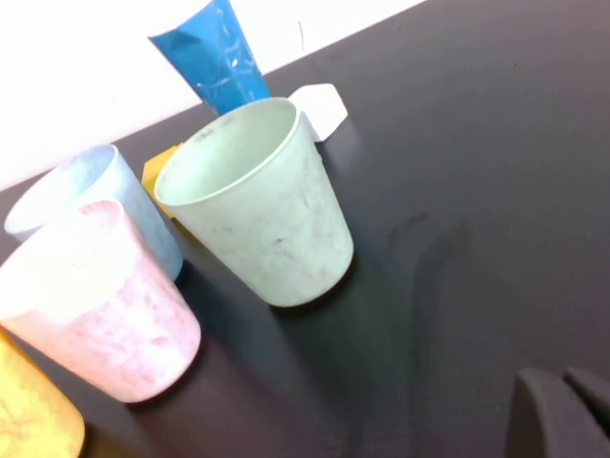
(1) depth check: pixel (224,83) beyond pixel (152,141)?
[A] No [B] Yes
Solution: [A] No
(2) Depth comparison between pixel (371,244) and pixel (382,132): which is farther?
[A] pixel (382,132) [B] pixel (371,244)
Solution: [A] pixel (382,132)
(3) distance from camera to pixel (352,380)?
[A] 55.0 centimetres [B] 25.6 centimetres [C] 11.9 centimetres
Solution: [B] 25.6 centimetres
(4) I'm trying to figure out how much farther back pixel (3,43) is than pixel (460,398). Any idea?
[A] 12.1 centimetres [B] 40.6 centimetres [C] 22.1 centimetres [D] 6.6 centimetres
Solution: [B] 40.6 centimetres
